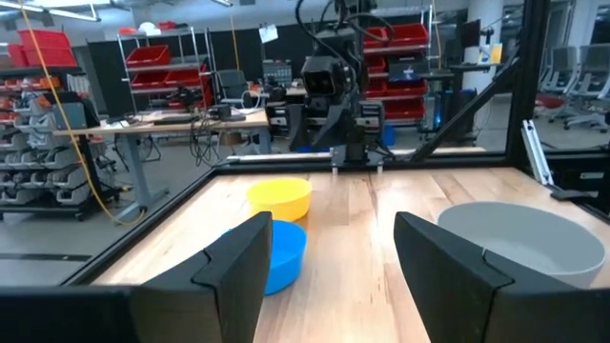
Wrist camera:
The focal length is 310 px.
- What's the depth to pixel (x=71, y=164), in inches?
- 106.8 inches.
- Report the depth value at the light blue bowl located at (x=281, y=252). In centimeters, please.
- 43.0 centimeters.
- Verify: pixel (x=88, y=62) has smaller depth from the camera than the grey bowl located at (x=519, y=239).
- No.
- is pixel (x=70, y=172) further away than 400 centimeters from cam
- No.
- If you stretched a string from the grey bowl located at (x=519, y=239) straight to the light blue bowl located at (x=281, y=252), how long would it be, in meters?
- 0.318 meters.
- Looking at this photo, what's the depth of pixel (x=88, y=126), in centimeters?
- 237.4 centimeters.
